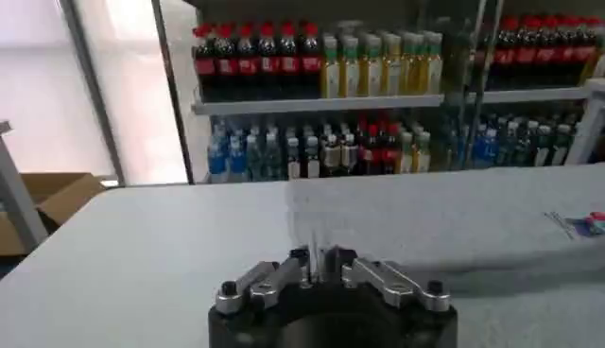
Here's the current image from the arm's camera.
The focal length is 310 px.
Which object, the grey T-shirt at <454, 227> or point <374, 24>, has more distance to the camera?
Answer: point <374, 24>
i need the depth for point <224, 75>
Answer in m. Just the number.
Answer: 1.055
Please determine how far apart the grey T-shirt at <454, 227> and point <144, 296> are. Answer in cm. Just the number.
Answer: 28.2
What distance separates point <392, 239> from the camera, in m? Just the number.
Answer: 0.291
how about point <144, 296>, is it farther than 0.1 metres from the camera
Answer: yes
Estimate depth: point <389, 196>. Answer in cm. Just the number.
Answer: 36.2
